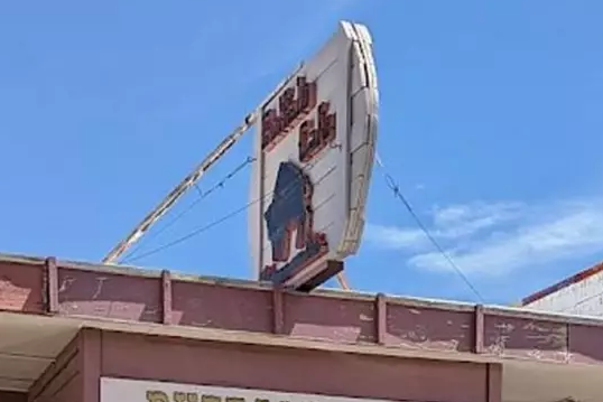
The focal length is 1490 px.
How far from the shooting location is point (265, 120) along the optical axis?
8706 mm

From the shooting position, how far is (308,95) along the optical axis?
8.13 m

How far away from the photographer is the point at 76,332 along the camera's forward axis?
7.99 meters

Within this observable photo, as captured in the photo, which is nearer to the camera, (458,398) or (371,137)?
(371,137)

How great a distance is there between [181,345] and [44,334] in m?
0.74

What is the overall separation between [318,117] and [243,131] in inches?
49.0

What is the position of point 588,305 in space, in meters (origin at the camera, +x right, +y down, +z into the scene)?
(2.96, 1.07, 15.28)

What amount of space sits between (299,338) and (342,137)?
1.22 metres

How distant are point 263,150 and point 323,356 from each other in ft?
4.10

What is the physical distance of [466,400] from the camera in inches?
347

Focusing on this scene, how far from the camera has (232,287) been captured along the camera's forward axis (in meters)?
7.96

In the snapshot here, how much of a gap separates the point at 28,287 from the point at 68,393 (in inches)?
42.2

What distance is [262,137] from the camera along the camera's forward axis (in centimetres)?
873

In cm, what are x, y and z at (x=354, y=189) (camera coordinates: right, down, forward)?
(26, -6, 738)

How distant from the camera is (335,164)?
764cm

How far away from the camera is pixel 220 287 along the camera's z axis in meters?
7.92

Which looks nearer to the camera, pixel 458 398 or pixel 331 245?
pixel 331 245

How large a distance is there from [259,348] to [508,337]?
1.46 metres

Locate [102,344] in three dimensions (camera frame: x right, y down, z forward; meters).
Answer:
(-1.06, 0.76, 7.94)

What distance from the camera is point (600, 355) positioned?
29.0 ft
